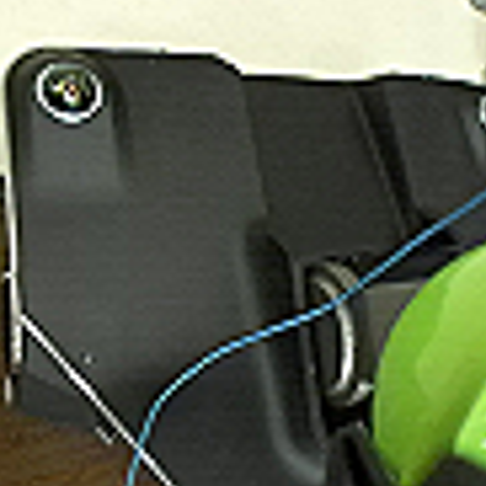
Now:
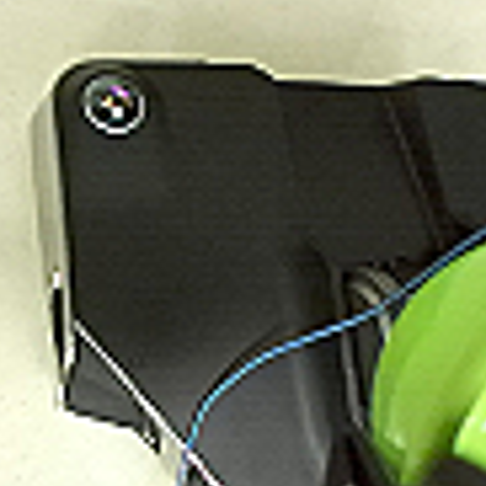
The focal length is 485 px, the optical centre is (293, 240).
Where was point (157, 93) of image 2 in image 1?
[116, 82]
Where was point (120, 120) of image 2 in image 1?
[75, 107]
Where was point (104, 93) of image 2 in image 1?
[58, 80]
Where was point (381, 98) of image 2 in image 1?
[349, 93]
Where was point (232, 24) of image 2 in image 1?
[203, 15]
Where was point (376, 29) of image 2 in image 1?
[349, 25]
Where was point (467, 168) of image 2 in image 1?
[434, 164]
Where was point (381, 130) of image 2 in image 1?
[349, 125]
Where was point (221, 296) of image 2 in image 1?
[179, 289]
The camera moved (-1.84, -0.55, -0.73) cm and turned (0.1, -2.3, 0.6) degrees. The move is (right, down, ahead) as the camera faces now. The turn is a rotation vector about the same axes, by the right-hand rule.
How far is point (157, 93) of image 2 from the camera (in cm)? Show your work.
In image 1: (116, 82)
Lens distortion: small
With the camera's turn undone = (116, 82) rotated by (-0.1, 2.3, -0.6) degrees = (136, 87)
Disparity in x = 136 - 157 = -21 px
Pixels from centre = 136 - 293 = -157 px
Depth = (focal length * move right - pixels from centre * move ahead) / disparity = (485 * (-1.84) - (-157) * (-0.73)) / (-21) = (-892.4 - 114.61) / (-21) = -1007.01 / (-21) = 48.0 cm
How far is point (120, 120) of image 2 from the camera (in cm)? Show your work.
In image 1: (75, 107)
Lens distortion: small
With the camera's turn undone = (75, 107) rotated by (-0.1, 2.3, -0.6) degrees = (97, 112)
Disparity in x = 97 - 120 = -23 px
Pixels from centre = 97 - 293 = -196 px
Depth = (focal length * move right - pixels from centre * move ahead) / disparity = (485 * (-1.84) - (-196) * (-0.73)) / (-23) = (-892.4 - 143.08) / (-23) = -1035.48 / (-23) = 45.0 cm
